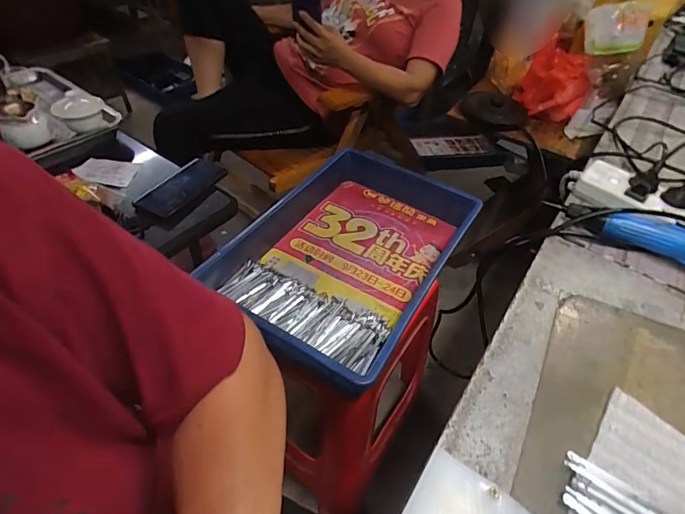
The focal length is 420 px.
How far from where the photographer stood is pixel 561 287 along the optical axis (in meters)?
0.463

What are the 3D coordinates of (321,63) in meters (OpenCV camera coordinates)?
(-0.049, -0.448, 0.961)

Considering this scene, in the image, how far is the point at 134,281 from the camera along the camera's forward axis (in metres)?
0.223

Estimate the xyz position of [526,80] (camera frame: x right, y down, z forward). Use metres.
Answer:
(0.380, -0.365, 0.857)

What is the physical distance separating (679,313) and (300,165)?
2.824ft

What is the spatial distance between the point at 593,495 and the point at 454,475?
10.3cm

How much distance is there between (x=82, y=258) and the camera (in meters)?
0.189

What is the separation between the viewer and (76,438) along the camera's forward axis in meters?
0.198

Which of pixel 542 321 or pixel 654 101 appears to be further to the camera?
pixel 654 101

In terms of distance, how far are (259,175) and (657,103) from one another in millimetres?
883

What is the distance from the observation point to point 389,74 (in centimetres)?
90.8

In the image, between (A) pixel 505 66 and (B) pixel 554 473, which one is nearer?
(B) pixel 554 473

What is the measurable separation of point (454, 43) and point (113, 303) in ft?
3.506

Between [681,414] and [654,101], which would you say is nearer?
[681,414]

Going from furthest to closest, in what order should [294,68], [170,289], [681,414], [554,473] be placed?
[294,68] → [681,414] → [554,473] → [170,289]

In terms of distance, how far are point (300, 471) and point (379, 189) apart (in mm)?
550

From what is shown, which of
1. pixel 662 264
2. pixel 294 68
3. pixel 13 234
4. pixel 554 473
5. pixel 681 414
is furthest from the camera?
pixel 294 68

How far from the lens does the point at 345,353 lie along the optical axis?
53.9cm

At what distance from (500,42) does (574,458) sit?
1729 millimetres

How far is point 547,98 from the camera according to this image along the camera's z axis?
2.733 feet

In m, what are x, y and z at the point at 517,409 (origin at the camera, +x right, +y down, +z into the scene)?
(0.155, 0.135, 0.369)

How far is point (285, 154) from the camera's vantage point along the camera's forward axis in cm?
111.0

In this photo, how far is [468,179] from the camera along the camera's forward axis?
1555 millimetres
